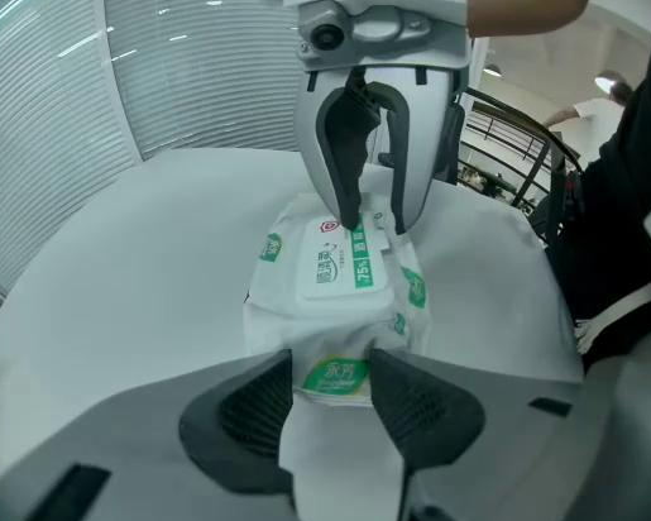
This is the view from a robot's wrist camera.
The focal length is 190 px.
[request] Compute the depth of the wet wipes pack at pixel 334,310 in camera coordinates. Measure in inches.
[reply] It's roughly 5.0 inches from the lens.
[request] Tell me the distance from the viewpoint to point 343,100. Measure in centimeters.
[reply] It's about 10.3 centimeters away.
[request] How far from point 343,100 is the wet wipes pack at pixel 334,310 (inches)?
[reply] Roughly 5.6 inches.
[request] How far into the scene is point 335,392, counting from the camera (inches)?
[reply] 4.0 inches, roughly.
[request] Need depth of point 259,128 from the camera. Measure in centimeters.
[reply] The camera is 64.5 centimeters from point 259,128.
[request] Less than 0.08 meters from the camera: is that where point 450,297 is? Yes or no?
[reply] No.
